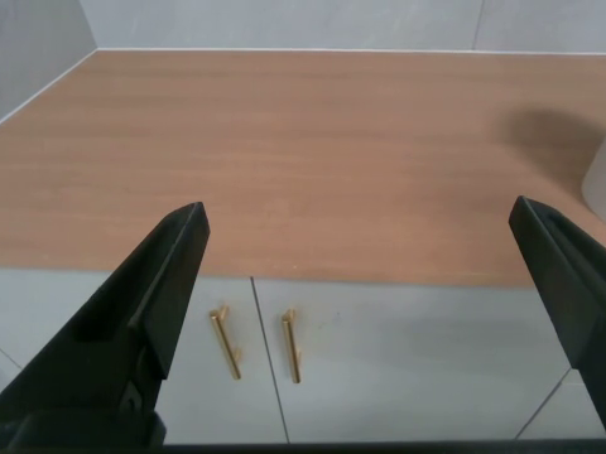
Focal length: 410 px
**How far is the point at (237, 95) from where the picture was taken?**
Approximately 28.1 inches

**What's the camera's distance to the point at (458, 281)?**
Approximately 15.6 inches

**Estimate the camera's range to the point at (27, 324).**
Approximately 21.3 inches

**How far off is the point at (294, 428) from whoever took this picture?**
Approximately 31.4 inches

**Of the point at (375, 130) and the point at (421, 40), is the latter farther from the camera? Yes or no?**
Yes

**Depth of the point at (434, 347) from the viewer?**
Approximately 20.1 inches

